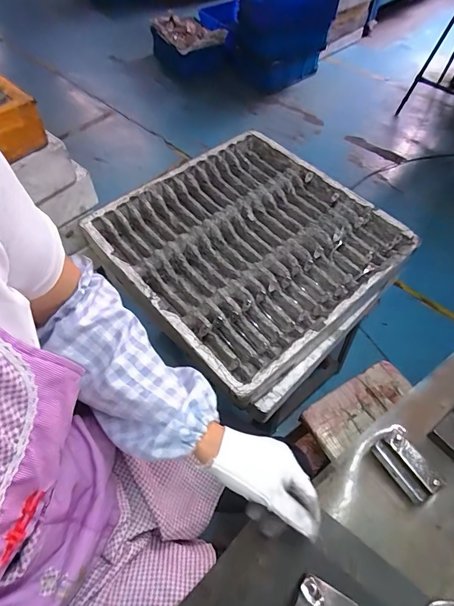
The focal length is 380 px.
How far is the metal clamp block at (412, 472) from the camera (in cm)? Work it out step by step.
Edges: (382, 437), (431, 497)
Actual size: about 8.7 cm
Size in the image = sqrt((431 - 382)^2 + (497 - 437)^2) = 77 px
Depth = focal length * actual size / size in the image = 380 * 8.7 / 77 = 42.9 cm
